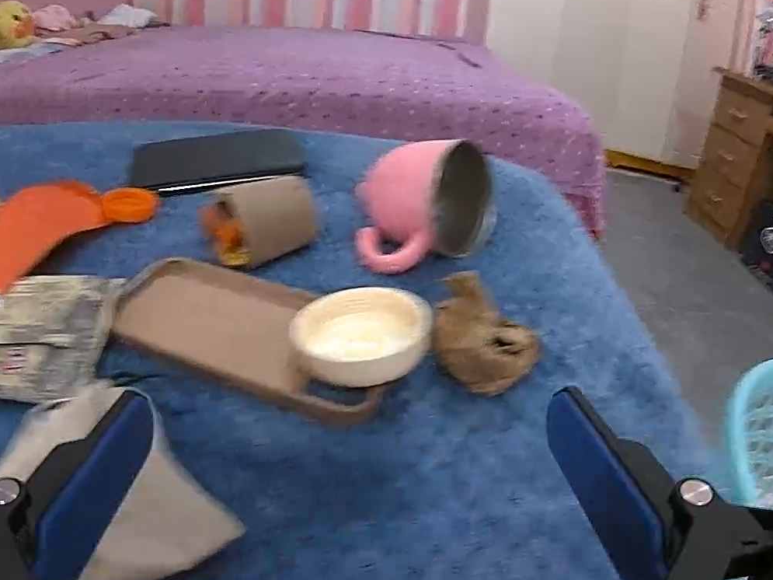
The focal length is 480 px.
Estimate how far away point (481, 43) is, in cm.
218.1
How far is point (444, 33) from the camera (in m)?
2.66
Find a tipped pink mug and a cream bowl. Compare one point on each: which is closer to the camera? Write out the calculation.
Tipped pink mug: pixel (424, 200), depth ≈ 27.9 cm
Cream bowl: pixel (358, 336), depth ≈ 21.0 cm
Compare the depths: 21.0 < 27.9
Answer: cream bowl
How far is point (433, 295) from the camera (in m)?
0.27
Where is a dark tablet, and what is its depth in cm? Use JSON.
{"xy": [222, 161], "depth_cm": 39.3}
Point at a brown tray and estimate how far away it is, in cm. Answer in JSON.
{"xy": [214, 324], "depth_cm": 23.8}
